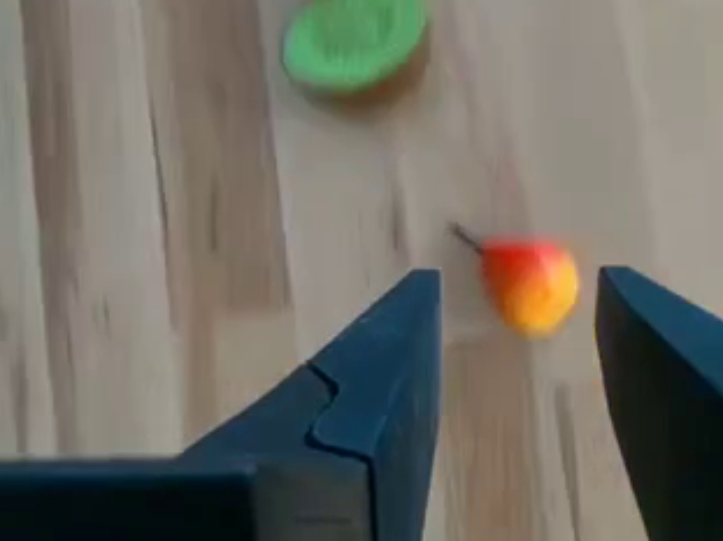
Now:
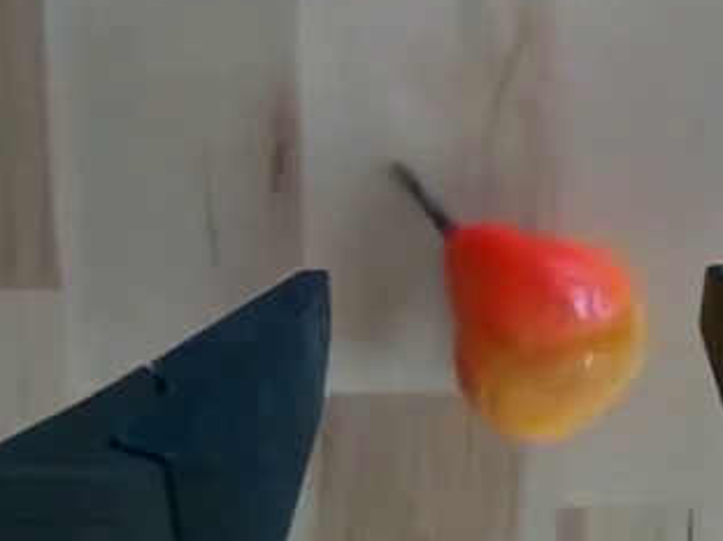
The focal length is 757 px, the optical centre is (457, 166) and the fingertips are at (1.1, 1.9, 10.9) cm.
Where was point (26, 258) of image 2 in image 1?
[275, 294]
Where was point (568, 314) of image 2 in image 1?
[544, 271]
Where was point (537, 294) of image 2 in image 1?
[528, 264]
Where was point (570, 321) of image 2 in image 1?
[545, 274]
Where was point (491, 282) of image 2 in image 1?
[506, 267]
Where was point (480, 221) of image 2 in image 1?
[495, 246]
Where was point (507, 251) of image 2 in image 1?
[511, 252]
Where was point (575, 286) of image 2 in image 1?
[545, 259]
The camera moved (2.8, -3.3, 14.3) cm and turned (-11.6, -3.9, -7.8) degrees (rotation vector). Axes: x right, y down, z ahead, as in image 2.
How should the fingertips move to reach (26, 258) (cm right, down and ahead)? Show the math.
Match in image 1: (275, 294)
Lens distortion: small
With the camera's turn undone = (275, 294) rotated by (11.6, 3.9, 7.8) degrees = (325, 118)
Shift in x = 325 − 26 = 299 px
Pixels from centre = 325 − 457 = -132 px
Depth = (focal length × move right − pixels from centre × move ahead) ÷ shift = (757 × 2.8 − (-132) × 14.3) ÷ 299 = (2119.6 − (-1887.6)) ÷ 299 = 4007.2 ÷ 299 = 13.4 cm
Right of the camera = (x − centre x) × depth ÷ focal length = (26 − 457) × 13.4 ÷ 757 = -7.6 cm
Down from the camera = (y − centre y) × depth ÷ focal length = (258 − 166) × 13.4 ÷ 757 = 1.6 cm
Offset = (right, down, depth) − fingertips = (-7.6, 1.6, 13.4) − (1.1, 1.9, 10.9) = (-8.7, -0.3, 2.5) cm
Between the fingers? no
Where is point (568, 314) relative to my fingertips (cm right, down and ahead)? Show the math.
Match in image 1: (544, 271)
Lens distortion: small
With the camera's turn undone = (544, 271) rotated by (11.6, 3.9, 7.8) degrees = (591, 132)
Shift in y = 132 − 314 = -182 px
Pixels from centre = 132 − 166 = -34 px
Depth = (focal length × move down − pixels from centre × move ahead) ÷ shift = (757 × (-3.3) − (-34) × 14.3) ÷ (-182) = (-2498.1 − (-486.2)) ÷ (-182) = -2011.9 ÷ (-182) = 11.1 cm
Right of the camera = (x − centre x) × depth ÷ focal length = (568 − 457) × 11.1 ÷ 757 = 1.6 cm
Down from the camera = (y − centre y) × depth ÷ focal length = (314 − 166) × 11.1 ÷ 757 = 2.2 cm
Offset = (right, down, depth) − fingertips = (1.6, 2.2, 11.1) − (1.1, 1.9, 10.9) = (0.5, 0.3, 0.2) cm
Between the fingers? yes
